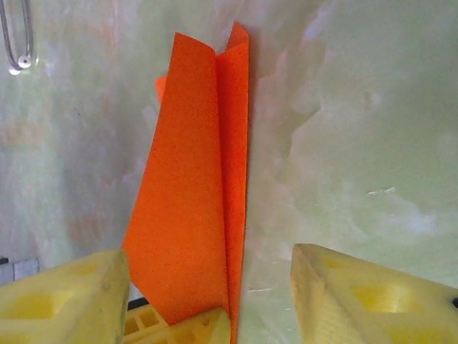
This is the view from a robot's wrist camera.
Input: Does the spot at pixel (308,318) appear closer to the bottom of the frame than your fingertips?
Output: yes
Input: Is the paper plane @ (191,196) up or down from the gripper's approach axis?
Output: down
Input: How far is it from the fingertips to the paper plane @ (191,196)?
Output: around 75 millimeters
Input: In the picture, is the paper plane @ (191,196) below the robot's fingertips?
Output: no
